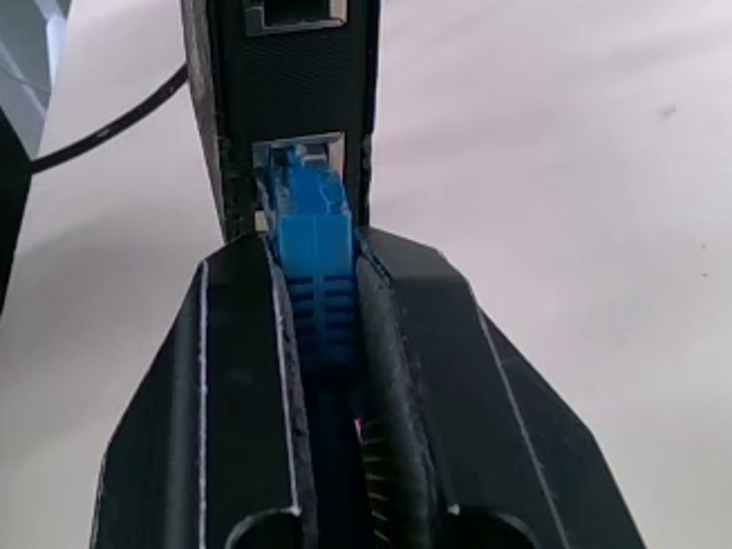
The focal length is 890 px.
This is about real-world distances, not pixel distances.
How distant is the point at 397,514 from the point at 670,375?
18.2cm

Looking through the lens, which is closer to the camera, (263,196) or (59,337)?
(263,196)

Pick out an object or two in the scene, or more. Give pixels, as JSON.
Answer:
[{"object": "thin bright-blue Ethernet cable", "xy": [314, 254]}]

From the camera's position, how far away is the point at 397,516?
67 millimetres

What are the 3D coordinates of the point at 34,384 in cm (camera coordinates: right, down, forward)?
(-11.2, 3.7, 29.1)

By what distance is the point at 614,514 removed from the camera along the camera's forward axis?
0.07 m

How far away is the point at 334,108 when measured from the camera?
106 millimetres

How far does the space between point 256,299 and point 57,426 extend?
0.22 meters

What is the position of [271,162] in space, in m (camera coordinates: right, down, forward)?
(-0.012, -0.014, 0.108)

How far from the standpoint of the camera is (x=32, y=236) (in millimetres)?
335

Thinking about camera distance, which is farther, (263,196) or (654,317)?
(654,317)

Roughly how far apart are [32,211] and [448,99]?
170 mm

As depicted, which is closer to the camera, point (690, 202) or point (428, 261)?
point (428, 261)

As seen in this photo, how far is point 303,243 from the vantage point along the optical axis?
86mm

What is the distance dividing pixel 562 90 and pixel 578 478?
0.884ft

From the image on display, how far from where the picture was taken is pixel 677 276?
0.25 meters

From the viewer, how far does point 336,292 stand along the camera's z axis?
0.09 metres

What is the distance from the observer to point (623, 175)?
28.3 cm
